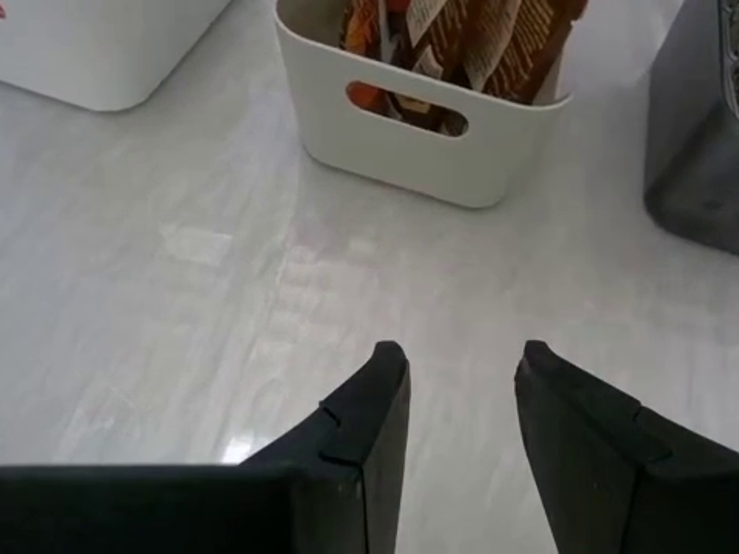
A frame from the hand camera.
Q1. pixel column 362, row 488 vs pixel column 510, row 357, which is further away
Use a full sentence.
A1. Between pixel column 362, row 488 and pixel column 510, row 357, the greater distance from the camera belongs to pixel column 510, row 357.

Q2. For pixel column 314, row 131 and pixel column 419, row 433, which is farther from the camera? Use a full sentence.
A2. Of pixel column 314, row 131 and pixel column 419, row 433, the one farther from the camera is pixel column 314, row 131.

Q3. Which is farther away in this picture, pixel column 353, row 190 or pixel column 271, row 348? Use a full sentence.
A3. Between pixel column 271, row 348 and pixel column 353, row 190, the one that lies farther from the camera is pixel column 353, row 190.

